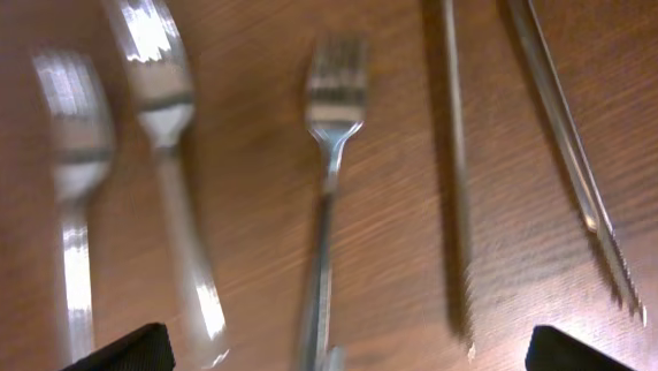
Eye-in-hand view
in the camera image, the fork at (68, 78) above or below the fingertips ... Above.
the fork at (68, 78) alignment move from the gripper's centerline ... Left: 0.144 m, up: 0.052 m.
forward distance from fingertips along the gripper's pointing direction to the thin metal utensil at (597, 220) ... 0.095 m.
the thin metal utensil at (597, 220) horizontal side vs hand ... Right.
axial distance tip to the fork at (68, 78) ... 0.128 m.
